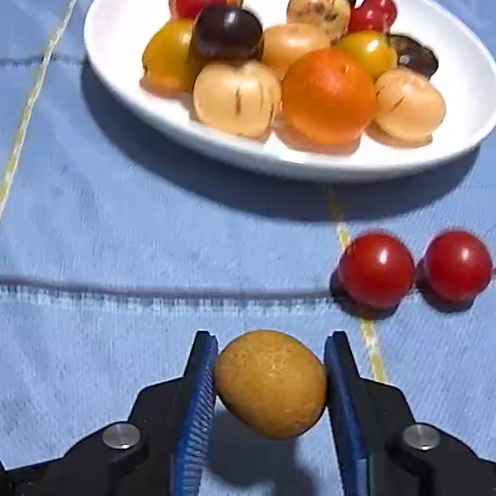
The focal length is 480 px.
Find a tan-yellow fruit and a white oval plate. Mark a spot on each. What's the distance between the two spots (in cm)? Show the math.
Tan-yellow fruit: at (271, 384), depth ≈ 10.2 cm
White oval plate: at (120, 29), depth ≈ 26.1 cm
Offset in the image plane ≈ 18.0 cm
Depth offset = 26.1 - 10.2 = 15.9 cm
Distance = √(offset in the image plane² + depth offset²) = √(18.0² + 15.9²) = 24.0 cm
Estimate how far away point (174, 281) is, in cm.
18.7
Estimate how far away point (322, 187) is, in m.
0.230
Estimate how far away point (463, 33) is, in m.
0.303
